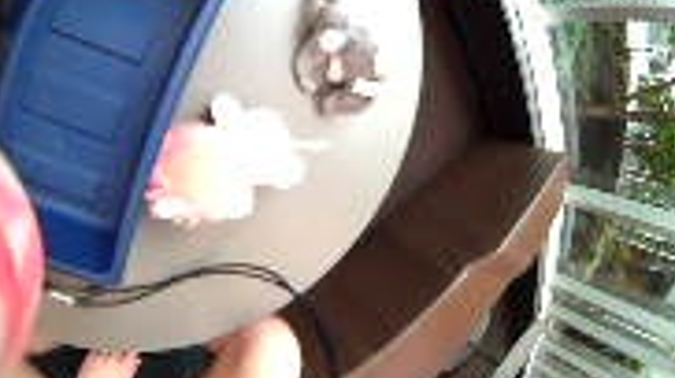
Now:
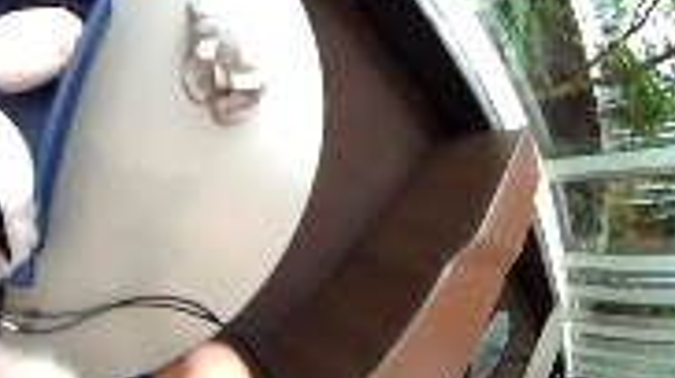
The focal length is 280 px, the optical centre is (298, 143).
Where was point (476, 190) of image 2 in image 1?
[506, 203]
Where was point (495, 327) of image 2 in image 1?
[478, 325]
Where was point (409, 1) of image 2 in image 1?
out of view
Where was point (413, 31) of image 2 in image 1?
[485, 23]
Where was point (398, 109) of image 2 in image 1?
[450, 100]
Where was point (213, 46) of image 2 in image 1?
[341, 39]
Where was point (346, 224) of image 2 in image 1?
hidden
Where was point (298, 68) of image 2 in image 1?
[402, 67]
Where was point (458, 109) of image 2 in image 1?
[503, 113]
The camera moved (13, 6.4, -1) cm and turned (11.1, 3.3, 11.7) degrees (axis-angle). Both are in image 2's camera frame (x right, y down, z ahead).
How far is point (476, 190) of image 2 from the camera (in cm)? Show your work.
In image 1: (506, 203)
Lens distortion: too large to triangulate
Estimated depth ~ 85.1 cm
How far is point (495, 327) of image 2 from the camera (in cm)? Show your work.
In image 1: (478, 325)
Lens distortion: too large to triangulate
Estimated depth ~ 146.5 cm
